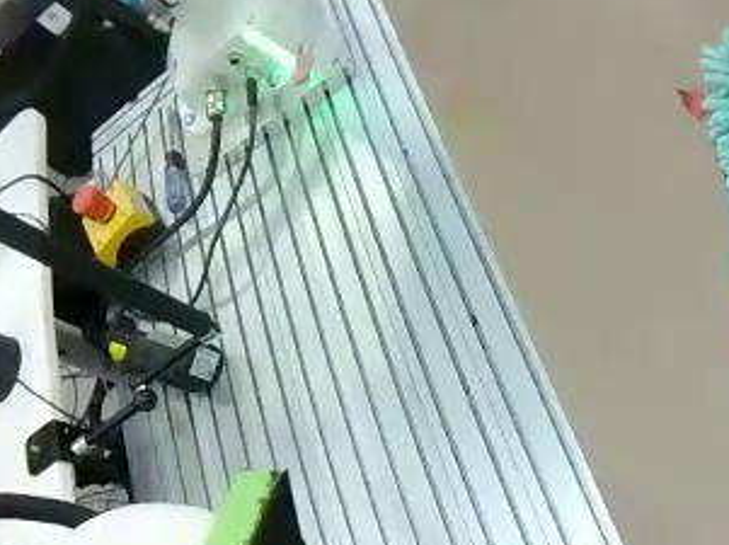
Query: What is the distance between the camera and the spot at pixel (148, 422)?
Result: 37.4 inches
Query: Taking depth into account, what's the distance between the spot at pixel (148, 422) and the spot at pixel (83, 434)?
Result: 4.0 inches
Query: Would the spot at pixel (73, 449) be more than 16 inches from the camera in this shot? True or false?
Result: true
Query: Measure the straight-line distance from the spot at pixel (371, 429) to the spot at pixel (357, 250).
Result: 7.2 inches
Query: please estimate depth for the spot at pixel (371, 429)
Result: 30.9 inches
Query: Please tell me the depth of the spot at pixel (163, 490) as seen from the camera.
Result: 35.5 inches
